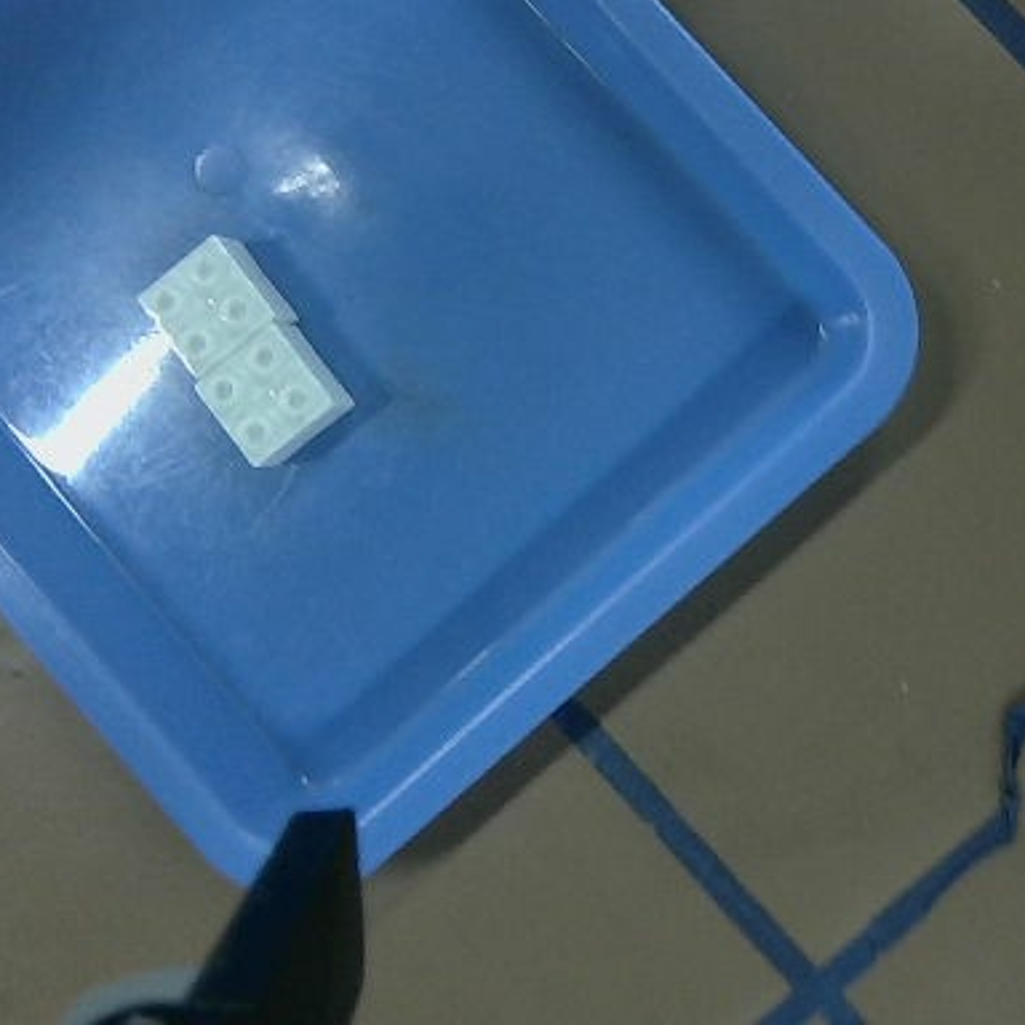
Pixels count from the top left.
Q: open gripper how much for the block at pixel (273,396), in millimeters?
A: The block at pixel (273,396): about 36 millimeters.
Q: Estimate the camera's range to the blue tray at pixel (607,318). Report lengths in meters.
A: About 0.385 meters from the camera.
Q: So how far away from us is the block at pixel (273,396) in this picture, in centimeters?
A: About 37.5 centimeters from the camera.
